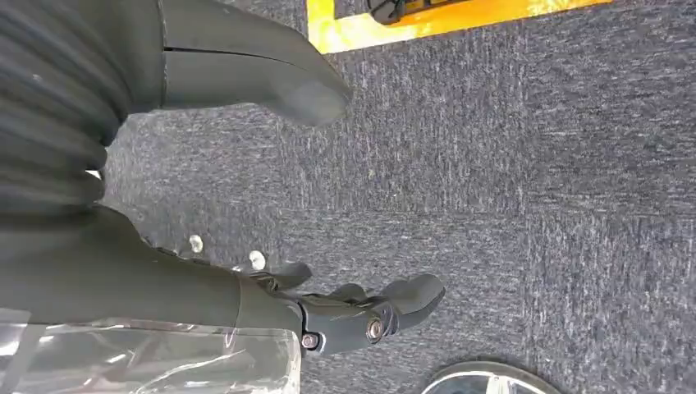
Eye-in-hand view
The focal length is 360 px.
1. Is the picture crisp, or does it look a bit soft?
A bit soft and grainy
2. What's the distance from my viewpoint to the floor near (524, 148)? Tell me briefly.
0.544 meters, roughly.
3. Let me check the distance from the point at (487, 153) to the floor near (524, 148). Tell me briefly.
Around 0.054 meters, point to point.
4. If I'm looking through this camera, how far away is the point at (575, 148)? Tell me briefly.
That's 0.515 meters.
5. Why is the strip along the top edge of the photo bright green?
The strip along the top isn't green; it is yellow-orange.
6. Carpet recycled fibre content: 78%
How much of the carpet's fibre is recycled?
The carpet's recycled fibre content is 78%.
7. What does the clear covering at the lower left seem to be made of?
Transparent plastic
